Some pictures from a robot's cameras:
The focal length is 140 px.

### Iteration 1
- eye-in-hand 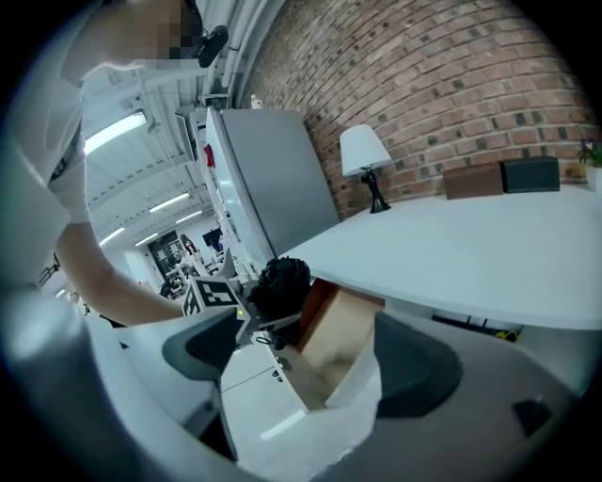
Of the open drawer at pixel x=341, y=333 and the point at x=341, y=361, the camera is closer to the point at x=341, y=361.
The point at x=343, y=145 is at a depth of 520 mm.
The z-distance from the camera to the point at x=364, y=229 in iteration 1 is 445 mm.

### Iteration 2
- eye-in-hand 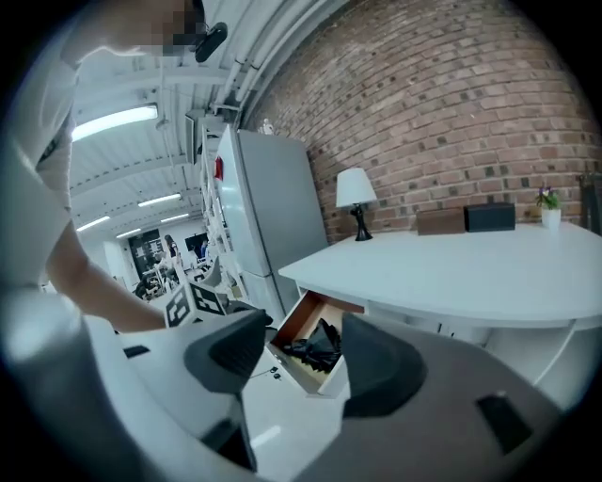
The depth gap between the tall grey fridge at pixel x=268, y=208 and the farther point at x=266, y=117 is 544 mm.
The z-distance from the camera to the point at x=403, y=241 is 528 mm.
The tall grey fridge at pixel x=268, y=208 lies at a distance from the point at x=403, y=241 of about 678 mm.
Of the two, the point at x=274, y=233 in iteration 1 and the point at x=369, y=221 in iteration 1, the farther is the point at x=274, y=233 in iteration 1.
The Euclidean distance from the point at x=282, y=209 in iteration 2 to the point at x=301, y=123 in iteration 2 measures 816 mm.
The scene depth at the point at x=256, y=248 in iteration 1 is 695 mm.
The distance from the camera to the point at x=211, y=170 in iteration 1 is 948 mm.
